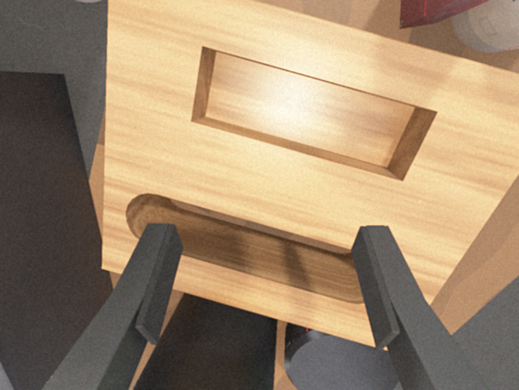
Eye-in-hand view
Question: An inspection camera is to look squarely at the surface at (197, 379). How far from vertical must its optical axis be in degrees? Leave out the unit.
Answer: 90

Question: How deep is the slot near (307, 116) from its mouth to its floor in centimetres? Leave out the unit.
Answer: 2

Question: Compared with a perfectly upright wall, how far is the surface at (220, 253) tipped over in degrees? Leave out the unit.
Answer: 0

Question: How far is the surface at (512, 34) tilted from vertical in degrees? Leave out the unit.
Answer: 0

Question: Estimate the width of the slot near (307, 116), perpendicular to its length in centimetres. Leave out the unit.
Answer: 3

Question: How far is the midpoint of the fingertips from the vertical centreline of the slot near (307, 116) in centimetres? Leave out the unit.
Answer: 4

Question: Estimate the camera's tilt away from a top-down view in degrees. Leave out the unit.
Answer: 23

